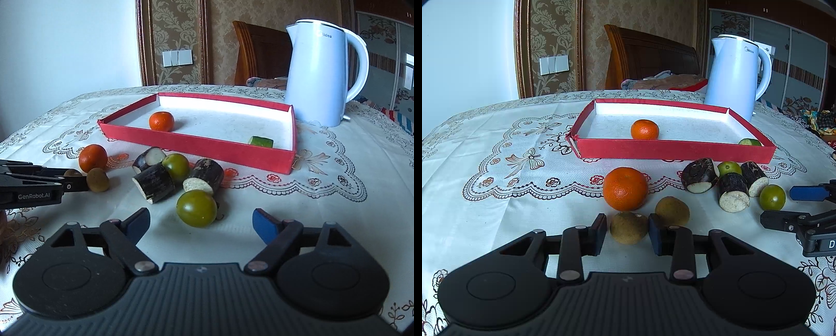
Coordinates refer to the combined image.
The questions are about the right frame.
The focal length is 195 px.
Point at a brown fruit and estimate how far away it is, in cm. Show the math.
Pixel: (629, 227)
Edge pixels: (624, 244), (632, 212)
Size in pixels = √((632 - 624)² + (244 - 212)²) = 33 px
Real size ≈ 2.6 cm
Depth = focal length · real size / size in pixels = 195 · 2.6 / 33 = 15.4 cm
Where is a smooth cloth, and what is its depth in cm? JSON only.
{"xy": [487, 144], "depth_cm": 29.6}
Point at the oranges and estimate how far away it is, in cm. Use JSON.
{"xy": [625, 188], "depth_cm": 17.1}
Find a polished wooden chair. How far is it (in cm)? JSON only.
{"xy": [650, 57], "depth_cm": 139.3}
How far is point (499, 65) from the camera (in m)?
0.652
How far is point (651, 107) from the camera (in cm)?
40.4
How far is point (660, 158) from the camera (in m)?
0.262
